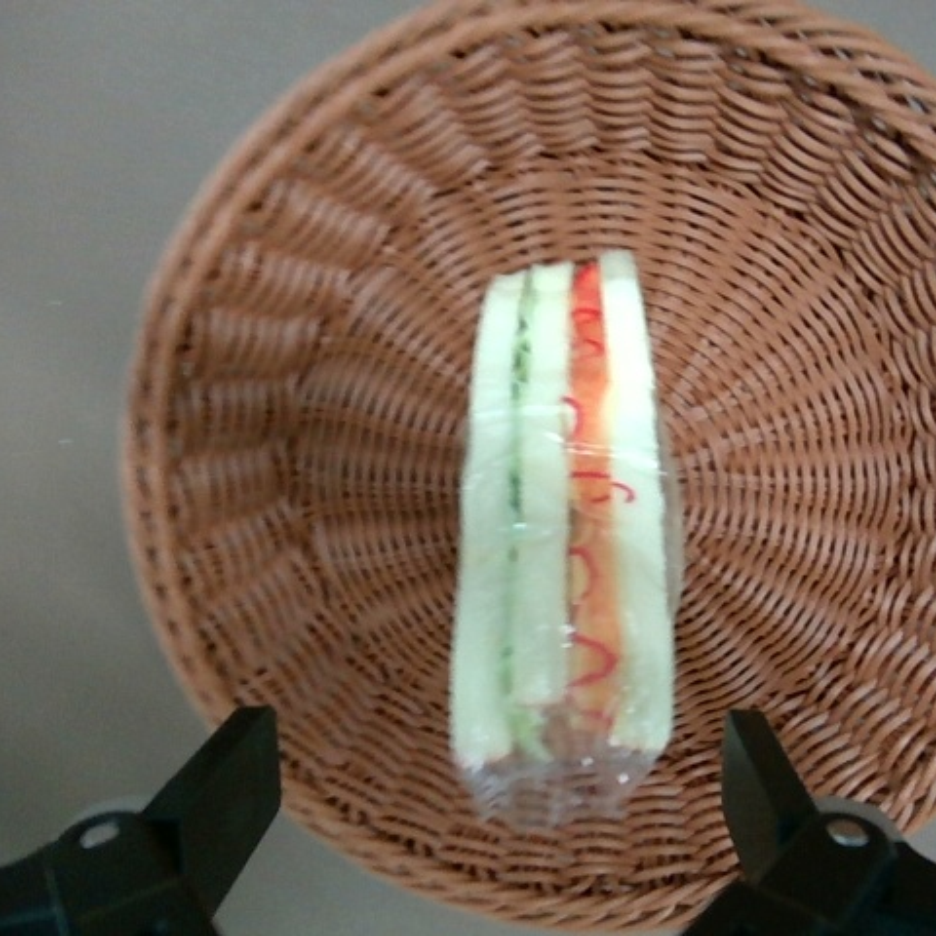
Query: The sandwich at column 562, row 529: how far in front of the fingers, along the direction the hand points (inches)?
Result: Measured along the approach axis, the fingertips are short of the sandwich at column 562, row 529 by 1.0 in.
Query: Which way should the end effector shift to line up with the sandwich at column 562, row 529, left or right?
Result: The sandwich at column 562, row 529 lies to the gripper's right.
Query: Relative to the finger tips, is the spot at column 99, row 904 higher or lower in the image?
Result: The spot at column 99, row 904 is lower in the image.
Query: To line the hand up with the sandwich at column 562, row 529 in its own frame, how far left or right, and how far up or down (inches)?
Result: The alignment correction needed for the sandwich at column 562, row 529 in the gripper's own frame is 0.5 in right and 1.4 in up.
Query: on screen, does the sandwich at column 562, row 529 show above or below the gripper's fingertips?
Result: The sandwich at column 562, row 529 appears above the gripper's fingertips in the camera image.
